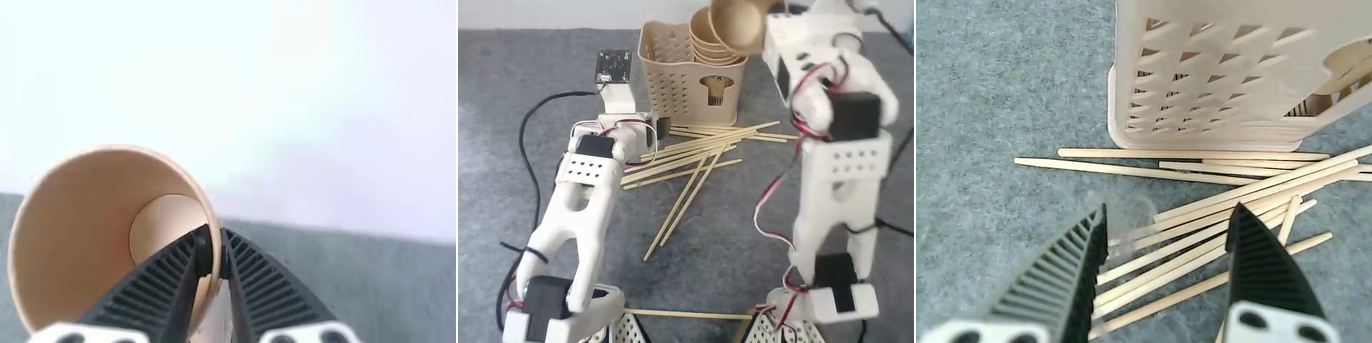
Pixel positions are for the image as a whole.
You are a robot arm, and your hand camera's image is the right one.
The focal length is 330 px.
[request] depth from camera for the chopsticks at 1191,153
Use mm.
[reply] about 214 millimeters
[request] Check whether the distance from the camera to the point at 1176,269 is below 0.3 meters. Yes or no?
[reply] yes
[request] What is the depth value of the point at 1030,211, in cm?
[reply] about 20 centimeters
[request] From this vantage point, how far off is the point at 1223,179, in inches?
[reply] about 8 inches
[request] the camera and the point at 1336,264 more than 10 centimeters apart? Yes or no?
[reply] yes
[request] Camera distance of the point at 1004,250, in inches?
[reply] about 8 inches
